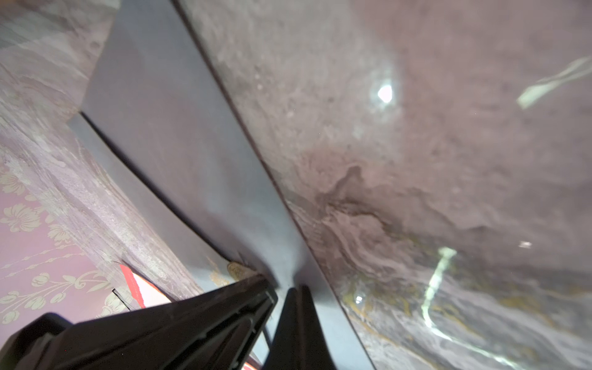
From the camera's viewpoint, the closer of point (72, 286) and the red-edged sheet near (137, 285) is the red-edged sheet near (137, 285).
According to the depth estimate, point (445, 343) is 7.2 centimetres from the camera.
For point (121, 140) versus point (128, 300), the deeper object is point (128, 300).
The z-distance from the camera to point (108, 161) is 12.6 centimetres.
